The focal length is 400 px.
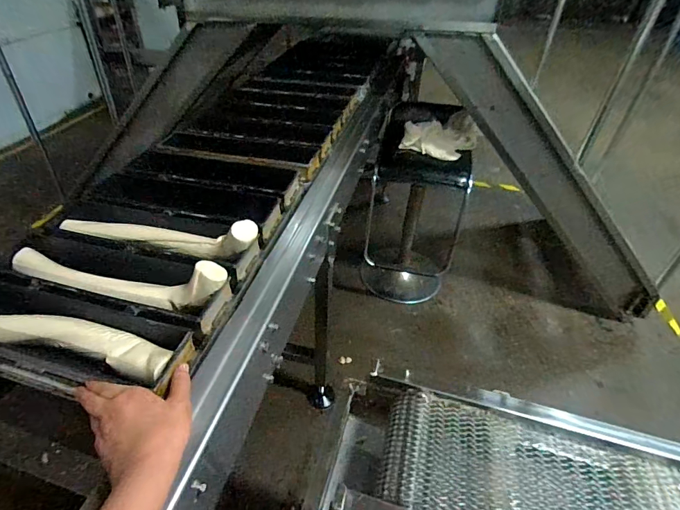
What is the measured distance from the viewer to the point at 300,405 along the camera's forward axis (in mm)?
689

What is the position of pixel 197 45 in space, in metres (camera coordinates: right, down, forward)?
(-0.552, -0.807, 1.484)

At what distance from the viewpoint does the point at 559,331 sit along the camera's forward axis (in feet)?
6.098

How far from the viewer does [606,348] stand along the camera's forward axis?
1796 mm

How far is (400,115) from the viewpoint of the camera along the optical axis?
1774 mm

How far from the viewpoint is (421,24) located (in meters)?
1.341

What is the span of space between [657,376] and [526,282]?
0.608m

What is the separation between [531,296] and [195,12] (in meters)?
1.928

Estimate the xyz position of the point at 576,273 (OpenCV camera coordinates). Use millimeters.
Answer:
(1046, 83, 1863)

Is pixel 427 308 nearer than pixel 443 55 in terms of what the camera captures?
No

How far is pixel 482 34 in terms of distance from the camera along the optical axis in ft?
4.133

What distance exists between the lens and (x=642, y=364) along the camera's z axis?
5.813 feet

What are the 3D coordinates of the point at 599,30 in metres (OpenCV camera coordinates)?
(1.329, -1.157, 2.162)

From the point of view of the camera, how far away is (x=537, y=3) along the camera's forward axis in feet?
7.051

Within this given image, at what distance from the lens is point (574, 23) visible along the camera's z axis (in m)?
2.208

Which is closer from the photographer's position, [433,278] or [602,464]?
[602,464]

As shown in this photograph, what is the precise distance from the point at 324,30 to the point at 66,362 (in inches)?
56.90

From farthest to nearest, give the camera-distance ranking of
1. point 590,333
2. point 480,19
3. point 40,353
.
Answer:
1. point 590,333
2. point 480,19
3. point 40,353

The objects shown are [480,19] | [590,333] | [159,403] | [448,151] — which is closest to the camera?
[159,403]

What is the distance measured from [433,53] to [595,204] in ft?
2.744

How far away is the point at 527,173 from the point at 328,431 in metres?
1.276

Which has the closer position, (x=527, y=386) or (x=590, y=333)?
(x=527, y=386)

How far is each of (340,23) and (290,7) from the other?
0.637 feet
